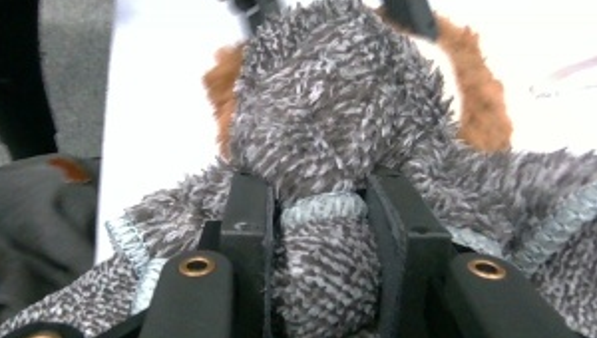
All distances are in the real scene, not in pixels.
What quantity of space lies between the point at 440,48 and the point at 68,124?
1139mm

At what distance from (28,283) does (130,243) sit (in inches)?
10.07

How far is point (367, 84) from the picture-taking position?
9.9 centimetres

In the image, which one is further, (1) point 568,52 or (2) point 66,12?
(2) point 66,12

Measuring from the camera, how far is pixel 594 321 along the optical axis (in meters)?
0.09

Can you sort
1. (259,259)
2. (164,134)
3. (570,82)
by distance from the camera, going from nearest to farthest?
(259,259) → (164,134) → (570,82)

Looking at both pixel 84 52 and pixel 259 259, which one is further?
pixel 84 52

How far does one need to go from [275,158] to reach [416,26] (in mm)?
119

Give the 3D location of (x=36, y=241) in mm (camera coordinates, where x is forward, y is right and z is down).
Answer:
(313, -198, 55)

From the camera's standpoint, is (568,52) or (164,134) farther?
(568,52)

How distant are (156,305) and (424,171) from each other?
0.07m

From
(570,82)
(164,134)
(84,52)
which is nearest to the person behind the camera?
(164,134)

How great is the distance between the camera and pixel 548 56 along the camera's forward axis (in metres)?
0.34

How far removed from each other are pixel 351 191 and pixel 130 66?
0.26 m

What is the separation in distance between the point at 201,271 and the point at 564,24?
39.2cm

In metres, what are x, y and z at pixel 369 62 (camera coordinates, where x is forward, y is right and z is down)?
(0.102, 0.016, -0.025)

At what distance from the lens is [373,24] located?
0.11m

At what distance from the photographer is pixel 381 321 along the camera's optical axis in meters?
0.08

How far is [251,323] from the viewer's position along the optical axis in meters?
0.07

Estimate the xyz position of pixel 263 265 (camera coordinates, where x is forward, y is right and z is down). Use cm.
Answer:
(7.3, -0.6, 1.6)

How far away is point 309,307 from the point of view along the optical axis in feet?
0.25

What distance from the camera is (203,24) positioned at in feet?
1.08

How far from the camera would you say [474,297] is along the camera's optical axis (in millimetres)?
62
